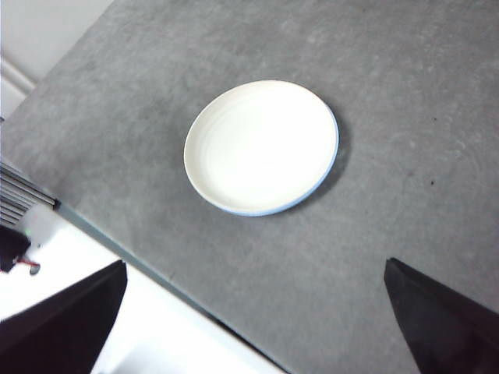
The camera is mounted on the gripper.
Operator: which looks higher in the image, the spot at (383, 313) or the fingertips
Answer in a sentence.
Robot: In the image, the fingertips appear higher than the spot at (383, 313).
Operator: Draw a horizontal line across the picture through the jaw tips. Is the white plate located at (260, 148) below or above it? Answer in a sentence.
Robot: In the picture, the white plate located at (260, 148) is above the jaw tips.
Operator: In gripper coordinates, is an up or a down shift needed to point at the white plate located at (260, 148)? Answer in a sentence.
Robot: In the gripper frame, pointing straight at the white plate located at (260, 148) requires the gripper to move down.
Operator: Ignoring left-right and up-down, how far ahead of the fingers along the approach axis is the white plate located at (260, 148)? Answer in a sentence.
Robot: Along where the gripper points, the separation between its tips and the white plate located at (260, 148) is 36 centimetres.
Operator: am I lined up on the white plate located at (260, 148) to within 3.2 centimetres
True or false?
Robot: false
